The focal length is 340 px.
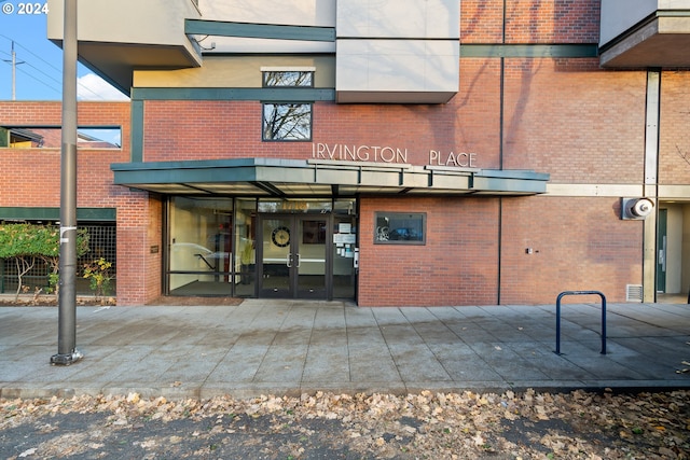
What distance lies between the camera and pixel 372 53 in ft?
27.0

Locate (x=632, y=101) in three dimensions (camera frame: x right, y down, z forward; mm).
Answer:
(7404, -3306, 8812)

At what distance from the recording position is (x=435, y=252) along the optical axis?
349 inches

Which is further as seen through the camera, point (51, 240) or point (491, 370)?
point (51, 240)

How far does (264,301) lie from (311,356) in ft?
13.9

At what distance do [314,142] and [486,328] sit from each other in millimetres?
5917

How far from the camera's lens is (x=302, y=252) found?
9531 millimetres

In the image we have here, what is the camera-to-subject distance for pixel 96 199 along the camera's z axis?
29.2 ft

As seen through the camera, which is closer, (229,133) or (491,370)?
(491,370)

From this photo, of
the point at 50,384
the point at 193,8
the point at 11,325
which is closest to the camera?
the point at 50,384

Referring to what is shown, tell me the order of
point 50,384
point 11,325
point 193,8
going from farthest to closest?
point 193,8
point 11,325
point 50,384

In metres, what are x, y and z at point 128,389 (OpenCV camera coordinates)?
(-2.73, 2.01, 4.31)

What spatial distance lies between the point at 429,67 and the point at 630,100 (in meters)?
5.39

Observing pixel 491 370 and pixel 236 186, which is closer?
pixel 491 370

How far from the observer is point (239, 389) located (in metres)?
4.31

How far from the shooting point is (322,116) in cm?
887

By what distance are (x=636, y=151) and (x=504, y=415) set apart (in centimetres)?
860

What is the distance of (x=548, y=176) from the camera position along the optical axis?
8.20 metres

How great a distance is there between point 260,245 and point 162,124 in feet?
13.3

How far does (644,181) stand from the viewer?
8844 millimetres

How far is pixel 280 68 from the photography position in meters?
8.96

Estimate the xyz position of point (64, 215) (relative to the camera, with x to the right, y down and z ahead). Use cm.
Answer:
(-413, -21, 504)

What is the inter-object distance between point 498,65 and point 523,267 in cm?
530
